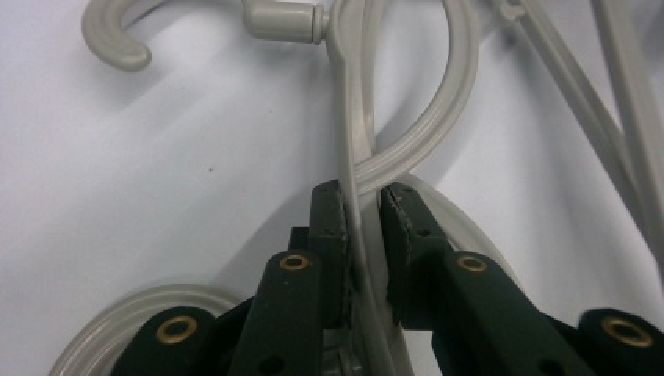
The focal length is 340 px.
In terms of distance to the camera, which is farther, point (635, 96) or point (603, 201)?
point (603, 201)

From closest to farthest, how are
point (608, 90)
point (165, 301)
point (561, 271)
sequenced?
1. point (165, 301)
2. point (561, 271)
3. point (608, 90)

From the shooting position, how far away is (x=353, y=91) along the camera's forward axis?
0.102 metres

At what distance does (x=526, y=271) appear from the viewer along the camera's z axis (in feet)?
0.383

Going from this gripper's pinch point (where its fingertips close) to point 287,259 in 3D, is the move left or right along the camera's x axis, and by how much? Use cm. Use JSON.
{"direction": "left", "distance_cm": 1.9}

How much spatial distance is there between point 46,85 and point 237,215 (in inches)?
3.56

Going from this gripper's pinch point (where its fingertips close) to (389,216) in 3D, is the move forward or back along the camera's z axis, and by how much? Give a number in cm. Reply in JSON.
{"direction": "back", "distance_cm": 2.7}

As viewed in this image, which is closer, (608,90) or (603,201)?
(603,201)

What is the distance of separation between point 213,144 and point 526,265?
119 mm

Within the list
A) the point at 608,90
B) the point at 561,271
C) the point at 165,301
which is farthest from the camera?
the point at 608,90

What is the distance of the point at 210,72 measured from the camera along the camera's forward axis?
13.5cm

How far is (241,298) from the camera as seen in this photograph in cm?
9.5

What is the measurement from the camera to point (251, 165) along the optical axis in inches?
4.81

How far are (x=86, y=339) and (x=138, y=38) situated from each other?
0.372ft

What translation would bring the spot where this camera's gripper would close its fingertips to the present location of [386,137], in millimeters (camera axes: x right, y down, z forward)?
(10, -26, 10)

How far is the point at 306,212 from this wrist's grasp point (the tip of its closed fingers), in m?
0.019

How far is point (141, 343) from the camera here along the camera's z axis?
54mm

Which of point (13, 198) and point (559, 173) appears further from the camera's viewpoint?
point (559, 173)

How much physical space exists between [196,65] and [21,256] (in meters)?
0.088

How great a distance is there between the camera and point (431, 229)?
0.076 meters

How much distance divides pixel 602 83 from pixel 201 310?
0.184 meters

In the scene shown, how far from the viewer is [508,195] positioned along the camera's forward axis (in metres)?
0.127

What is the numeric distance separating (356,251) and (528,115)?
0.104m

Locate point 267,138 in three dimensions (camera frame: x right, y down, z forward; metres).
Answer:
(-0.024, -0.018, 0.127)

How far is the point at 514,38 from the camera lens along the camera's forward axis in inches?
6.14

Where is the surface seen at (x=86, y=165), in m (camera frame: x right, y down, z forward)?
(-0.085, -0.008, 0.117)

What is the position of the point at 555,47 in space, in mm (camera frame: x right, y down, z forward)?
(82, -52, 125)
